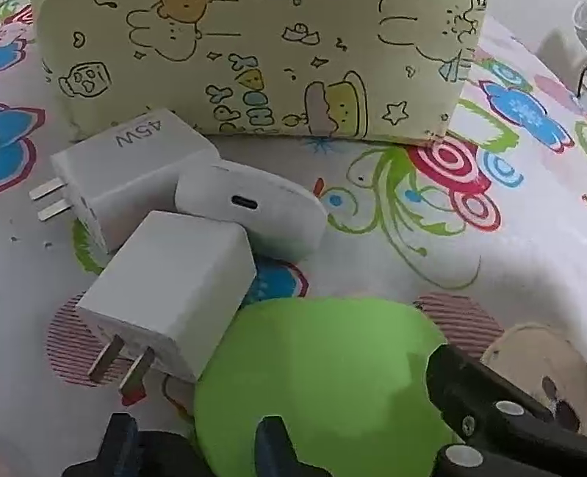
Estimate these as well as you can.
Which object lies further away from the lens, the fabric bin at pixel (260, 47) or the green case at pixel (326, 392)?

the fabric bin

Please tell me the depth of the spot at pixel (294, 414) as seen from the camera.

13.1 centimeters

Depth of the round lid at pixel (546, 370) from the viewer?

15.1 centimeters

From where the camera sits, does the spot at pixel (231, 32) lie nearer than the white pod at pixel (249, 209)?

no

